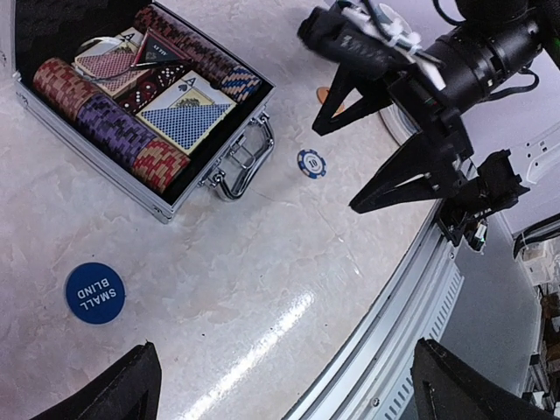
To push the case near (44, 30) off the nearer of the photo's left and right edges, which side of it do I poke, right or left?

Right

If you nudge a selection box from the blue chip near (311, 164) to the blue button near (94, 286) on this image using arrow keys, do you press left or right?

Left

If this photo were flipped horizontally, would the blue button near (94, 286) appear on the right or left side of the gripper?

Right

